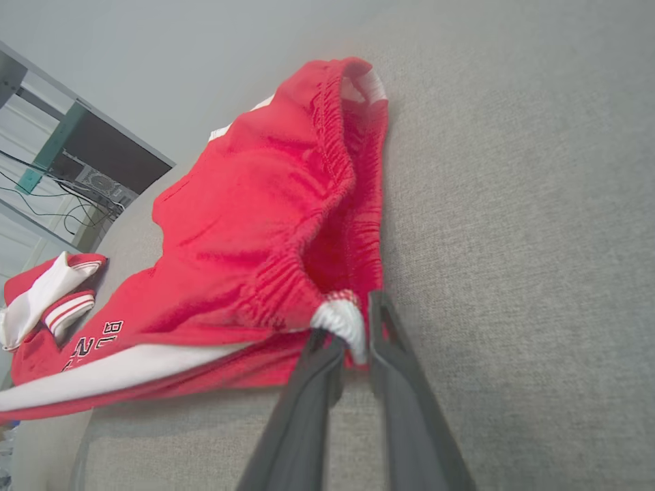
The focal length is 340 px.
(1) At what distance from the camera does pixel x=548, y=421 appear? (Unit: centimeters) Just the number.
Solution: 9.8
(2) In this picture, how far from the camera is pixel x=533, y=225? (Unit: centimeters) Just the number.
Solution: 12.6
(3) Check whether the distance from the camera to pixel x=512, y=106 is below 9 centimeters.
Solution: no
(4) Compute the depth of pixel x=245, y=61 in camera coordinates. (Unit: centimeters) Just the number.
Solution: 70.1
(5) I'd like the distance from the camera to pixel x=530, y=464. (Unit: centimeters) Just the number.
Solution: 9.6
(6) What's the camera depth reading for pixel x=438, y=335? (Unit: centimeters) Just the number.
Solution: 13.1
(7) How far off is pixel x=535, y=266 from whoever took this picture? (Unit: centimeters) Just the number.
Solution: 11.9
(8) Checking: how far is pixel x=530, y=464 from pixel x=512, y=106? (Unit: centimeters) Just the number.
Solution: 15.2
